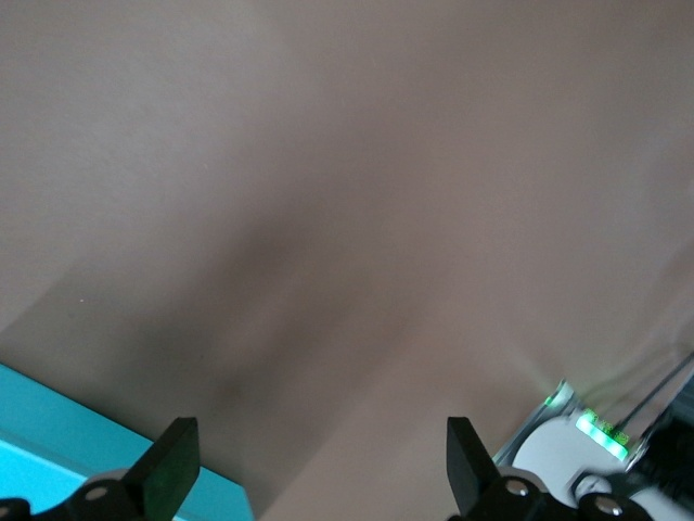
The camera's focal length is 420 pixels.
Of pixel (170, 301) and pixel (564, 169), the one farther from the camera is pixel (564, 169).
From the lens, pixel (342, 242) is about 457 millimetres away.
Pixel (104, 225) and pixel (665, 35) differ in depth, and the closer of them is pixel (104, 225).
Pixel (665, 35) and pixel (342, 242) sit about 513 millimetres from each other.
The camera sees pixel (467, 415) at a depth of 581 millimetres.
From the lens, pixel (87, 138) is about 355 millimetres away.
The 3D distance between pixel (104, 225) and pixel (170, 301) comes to 91 millimetres.
